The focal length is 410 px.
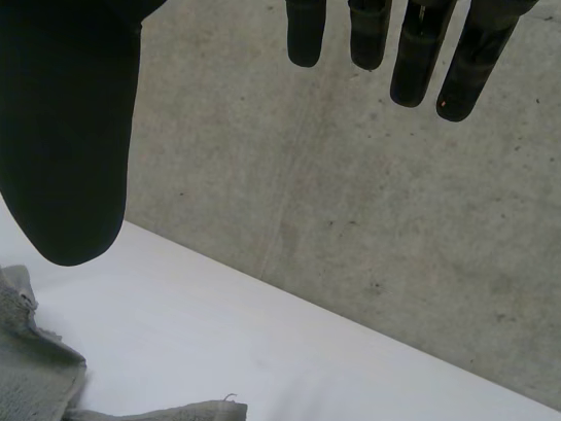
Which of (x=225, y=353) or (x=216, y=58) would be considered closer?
(x=225, y=353)

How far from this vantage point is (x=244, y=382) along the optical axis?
1.516 ft

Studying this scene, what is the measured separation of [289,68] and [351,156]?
0.197 metres

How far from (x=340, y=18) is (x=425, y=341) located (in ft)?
1.889

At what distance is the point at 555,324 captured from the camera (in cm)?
62.2

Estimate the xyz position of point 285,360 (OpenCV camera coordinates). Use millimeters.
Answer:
(7, 196, 534)

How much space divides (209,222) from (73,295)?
315mm

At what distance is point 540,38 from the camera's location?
59.1 cm

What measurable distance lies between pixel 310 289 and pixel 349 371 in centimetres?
21.3

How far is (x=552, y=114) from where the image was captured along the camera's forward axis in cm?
59.6

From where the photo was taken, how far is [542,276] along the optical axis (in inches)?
24.45

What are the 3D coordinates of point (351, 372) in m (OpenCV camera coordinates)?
(0.097, 0.221, 0.556)

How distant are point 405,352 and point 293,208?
12.22 inches

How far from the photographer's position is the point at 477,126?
2.076ft

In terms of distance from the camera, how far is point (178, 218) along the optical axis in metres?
0.837

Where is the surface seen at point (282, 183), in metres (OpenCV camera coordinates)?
(0.004, -0.050, 0.753)

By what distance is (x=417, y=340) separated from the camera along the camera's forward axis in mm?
696

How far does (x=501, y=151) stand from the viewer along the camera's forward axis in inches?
24.58

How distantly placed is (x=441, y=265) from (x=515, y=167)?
0.636 ft
